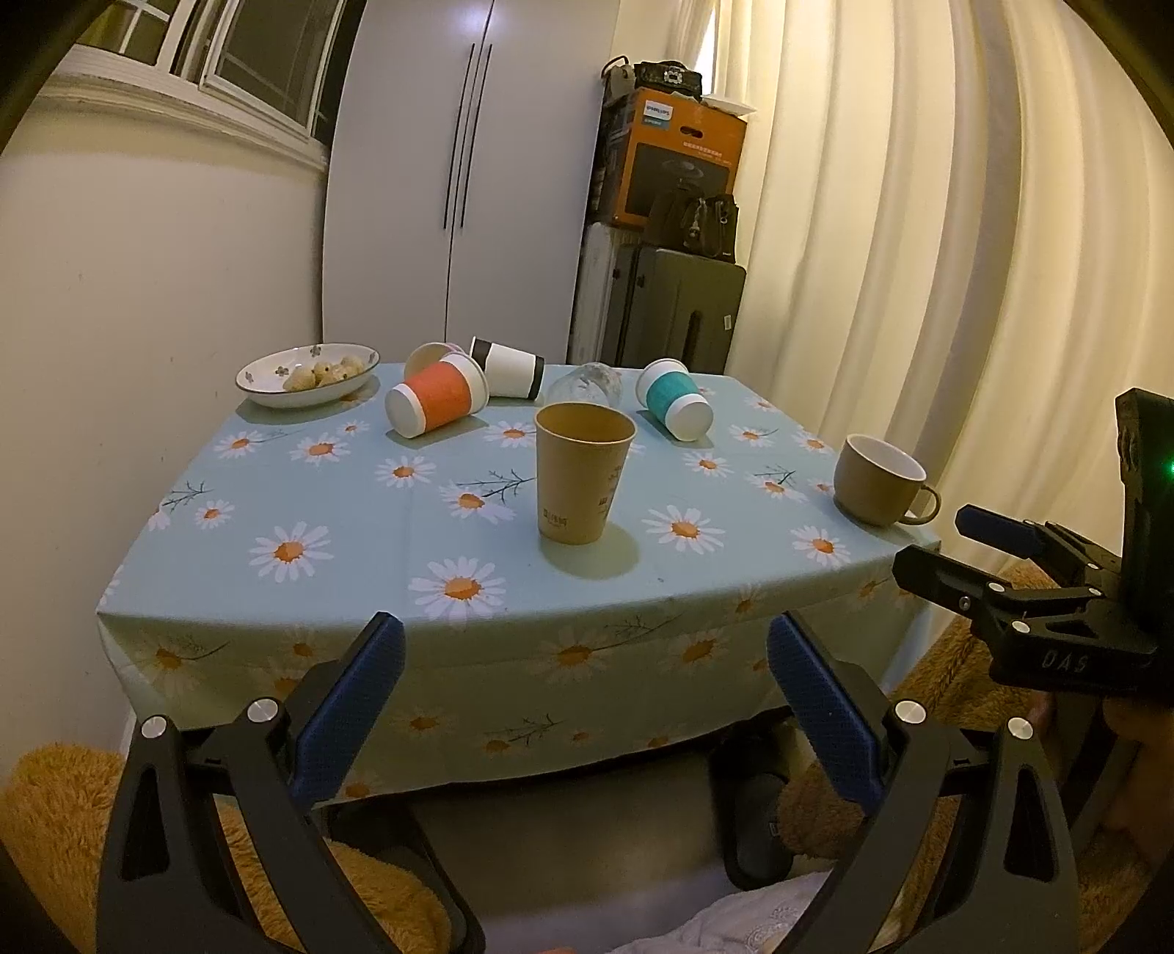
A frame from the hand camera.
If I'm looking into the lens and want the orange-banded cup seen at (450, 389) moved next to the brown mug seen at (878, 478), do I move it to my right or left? left
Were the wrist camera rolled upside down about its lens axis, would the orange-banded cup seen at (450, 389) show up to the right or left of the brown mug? right
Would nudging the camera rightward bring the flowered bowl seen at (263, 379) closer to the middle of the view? no
